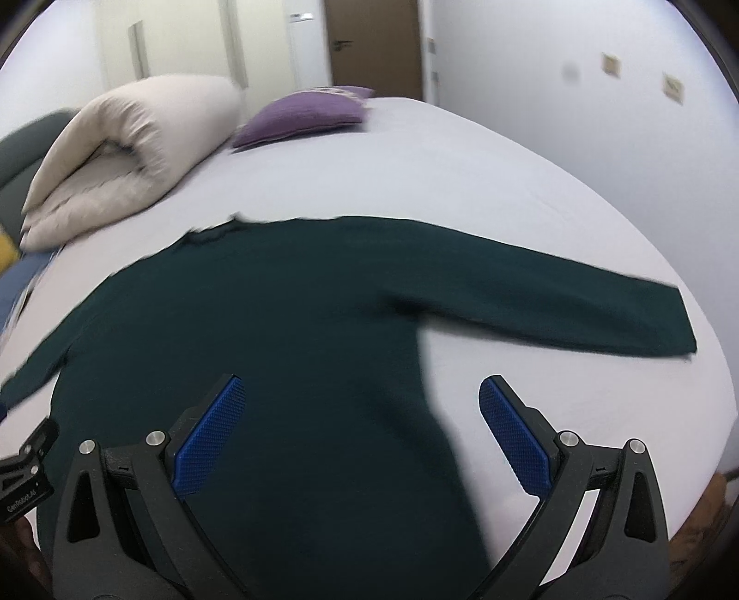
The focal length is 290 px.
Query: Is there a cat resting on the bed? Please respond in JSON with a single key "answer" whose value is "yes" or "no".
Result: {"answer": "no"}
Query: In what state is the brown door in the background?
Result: Shut
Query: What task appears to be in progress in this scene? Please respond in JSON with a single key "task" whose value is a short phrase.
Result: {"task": "folding a dark green long-sleeved garment on a bed"}
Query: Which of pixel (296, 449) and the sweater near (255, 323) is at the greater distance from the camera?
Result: the sweater near (255, 323)
